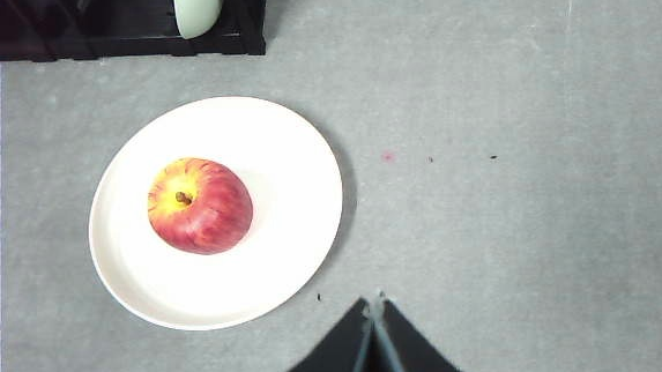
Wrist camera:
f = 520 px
Of the plate @ (x=180, y=290) and the apple @ (x=201, y=210), the smaller one in real life is the apple.
For the apple @ (x=201, y=210) versus the plate @ (x=180, y=290) in the camera frame, the vertical direction is up.
To be in the horizontal centre of the wrist-camera image, the apple @ (x=201, y=210) would need to be nudged to the right.
